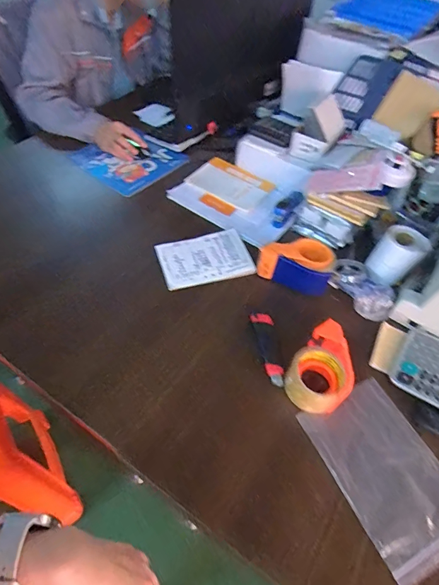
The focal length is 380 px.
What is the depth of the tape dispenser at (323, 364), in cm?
64.8
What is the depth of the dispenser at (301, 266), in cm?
78.6
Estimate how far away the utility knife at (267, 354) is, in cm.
69.3
